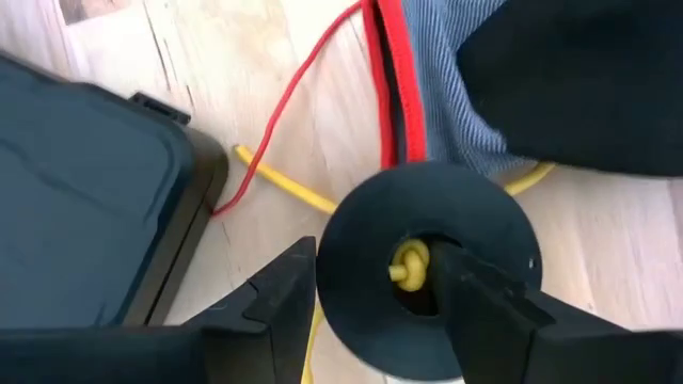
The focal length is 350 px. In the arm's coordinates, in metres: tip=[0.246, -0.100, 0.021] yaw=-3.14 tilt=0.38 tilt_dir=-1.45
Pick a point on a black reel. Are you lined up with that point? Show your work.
Black reel: at (428, 266)
Going straight down, the gripper lands at: (376, 252)
Offset right in the picture ≈ 0.015 m
Offset up in the picture ≈ -0.003 m
Picture right, in the arm's axes = (cos(yaw), sin(yaw)) = (cos(-3.14), sin(-3.14)) = (-1.000, -0.002)
Picture up, in the arm's axes = (-sin(yaw), cos(yaw)) = (0.002, -1.000)
Move = offset right × picture right + offset up × picture up = 0.015 × (-1.000, -0.002) + (-0.003) × (0.002, -1.000) = (-0.015, 0.003) m
Target = tip + move = (0.246, -0.100) + (-0.015, 0.003) = (0.231, -0.097) m
Distance to move = √((-0.015)² + 0.003²) = 0.015 m
Lined up (within 0.02 m)? 0.015 < 0.02, so yes
